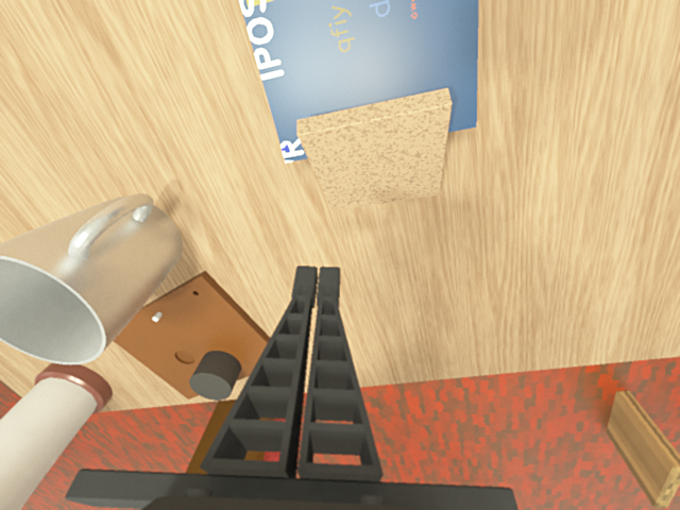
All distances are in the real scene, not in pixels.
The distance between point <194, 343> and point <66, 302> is 0.130m.
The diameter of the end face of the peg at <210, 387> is 0.047m.
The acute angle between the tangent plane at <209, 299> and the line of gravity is 90 deg.
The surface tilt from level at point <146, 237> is 85 deg.
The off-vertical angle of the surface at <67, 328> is 2 deg.
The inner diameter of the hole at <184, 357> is 0.023m.
